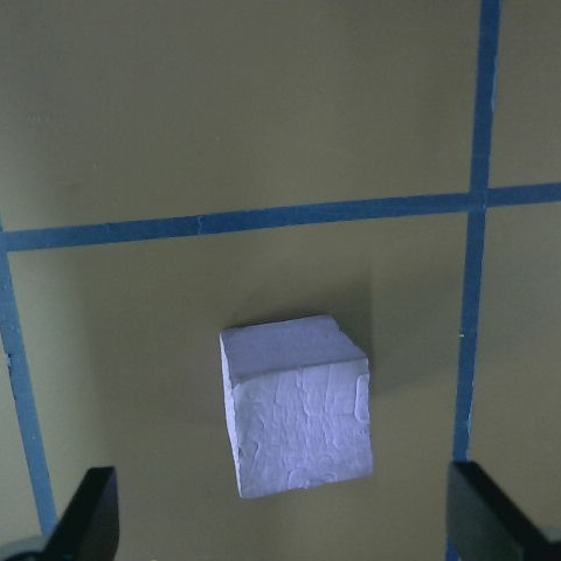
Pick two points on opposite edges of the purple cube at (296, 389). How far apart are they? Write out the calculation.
Actual span ≈ 8.0 cm
Endpoints: (286, 321), (312, 487)
Span in pixels = √((312 − 286)² + (487 − 321)²) = 168 px
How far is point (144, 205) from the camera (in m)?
0.258
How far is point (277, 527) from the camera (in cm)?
31.9
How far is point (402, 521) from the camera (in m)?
0.328
